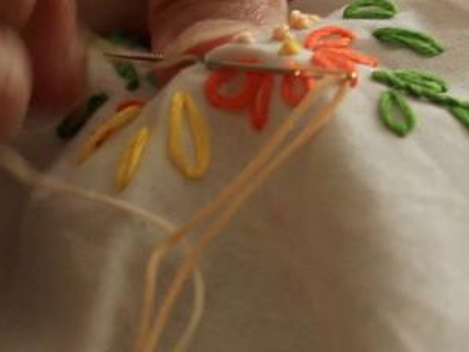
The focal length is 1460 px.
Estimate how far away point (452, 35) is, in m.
0.241
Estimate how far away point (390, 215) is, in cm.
20.7
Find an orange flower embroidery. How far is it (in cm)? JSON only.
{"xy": [292, 83], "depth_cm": 22.1}
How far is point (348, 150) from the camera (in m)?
0.212
